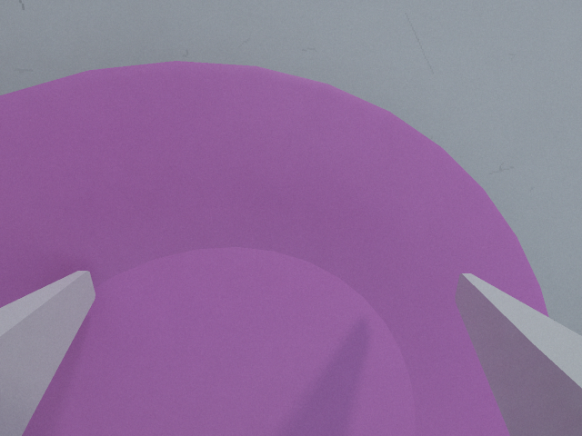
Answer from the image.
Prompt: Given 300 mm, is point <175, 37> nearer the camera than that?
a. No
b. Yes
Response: b

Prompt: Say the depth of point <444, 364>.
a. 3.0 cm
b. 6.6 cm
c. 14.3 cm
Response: c

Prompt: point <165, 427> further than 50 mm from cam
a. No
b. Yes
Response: b

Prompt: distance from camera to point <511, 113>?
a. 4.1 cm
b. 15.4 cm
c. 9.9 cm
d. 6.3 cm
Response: b

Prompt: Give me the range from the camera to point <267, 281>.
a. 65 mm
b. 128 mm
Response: b

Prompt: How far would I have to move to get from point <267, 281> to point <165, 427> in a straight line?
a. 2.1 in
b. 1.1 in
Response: a

